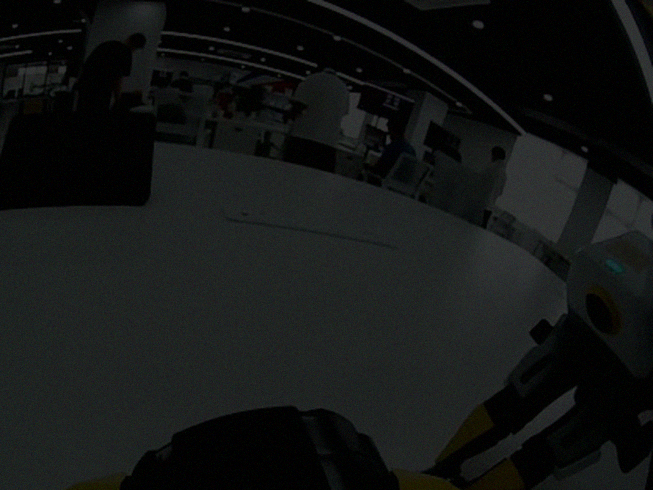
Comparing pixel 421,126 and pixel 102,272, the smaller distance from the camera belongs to pixel 102,272.
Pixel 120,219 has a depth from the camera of 323 mm.
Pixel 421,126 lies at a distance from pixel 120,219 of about 6814 mm.
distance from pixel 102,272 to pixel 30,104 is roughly 5478 mm
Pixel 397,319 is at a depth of 320 mm.
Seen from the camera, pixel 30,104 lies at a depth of 3152 mm.
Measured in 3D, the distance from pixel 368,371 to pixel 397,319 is 97 mm.
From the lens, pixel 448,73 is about 5053 mm away.
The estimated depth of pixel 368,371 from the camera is 234 mm.
